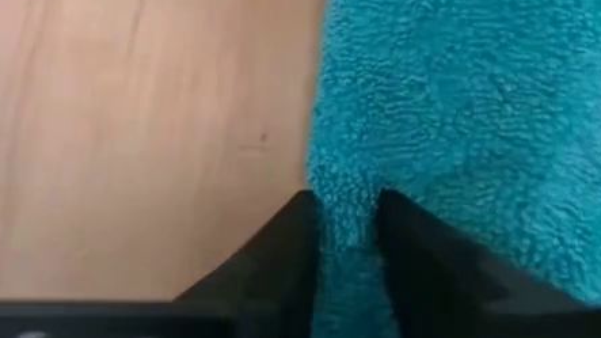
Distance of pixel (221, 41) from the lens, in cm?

About 10.2cm

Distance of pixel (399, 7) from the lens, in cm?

About 10.4cm

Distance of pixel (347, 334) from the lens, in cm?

About 9.8cm

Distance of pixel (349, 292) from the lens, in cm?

About 9.8cm

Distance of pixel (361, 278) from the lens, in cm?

About 9.9cm

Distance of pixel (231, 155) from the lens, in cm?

About 10.2cm

